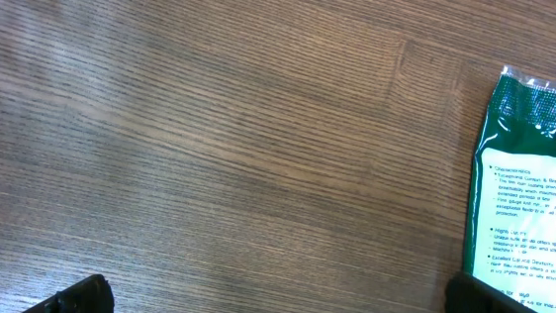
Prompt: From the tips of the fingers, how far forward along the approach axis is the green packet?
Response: Roughly 71 mm

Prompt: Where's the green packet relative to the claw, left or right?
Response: Right

